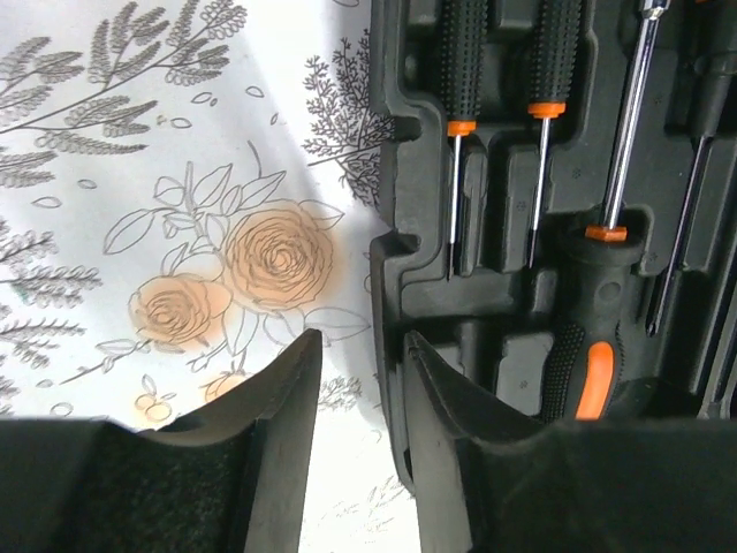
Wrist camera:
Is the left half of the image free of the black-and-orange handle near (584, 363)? yes
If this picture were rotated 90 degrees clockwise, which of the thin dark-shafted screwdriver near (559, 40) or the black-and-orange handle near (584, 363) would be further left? the black-and-orange handle
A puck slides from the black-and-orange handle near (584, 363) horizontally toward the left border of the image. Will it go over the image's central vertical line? yes
